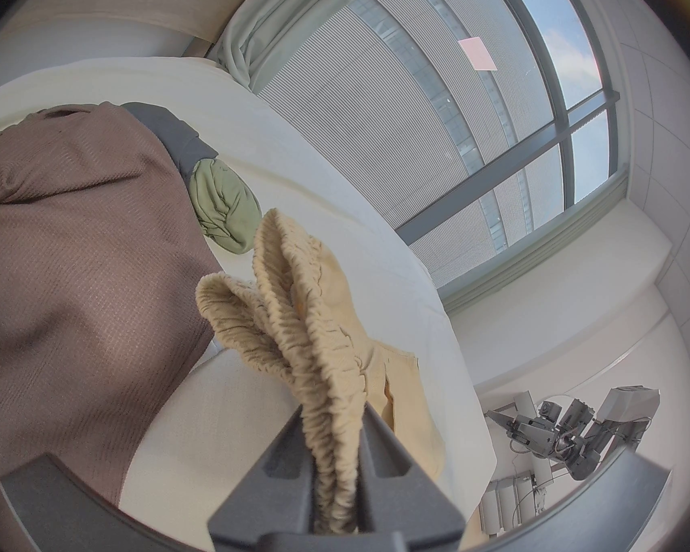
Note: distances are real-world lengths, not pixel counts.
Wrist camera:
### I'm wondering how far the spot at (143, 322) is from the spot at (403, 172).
1442 mm

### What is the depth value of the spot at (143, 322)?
94 mm

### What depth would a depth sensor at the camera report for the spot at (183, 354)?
113 mm

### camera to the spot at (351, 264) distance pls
473 mm

